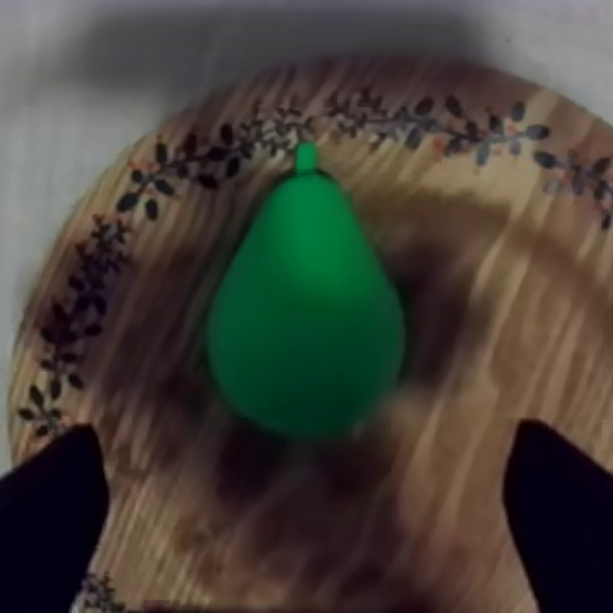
Q1. Estimate the green pear at (307, 313)'s real width, not how big it looks in the image.
A1. 0.059 m

Q2. please estimate depth for the green pear at (307, 313)
A2. 0.179 m

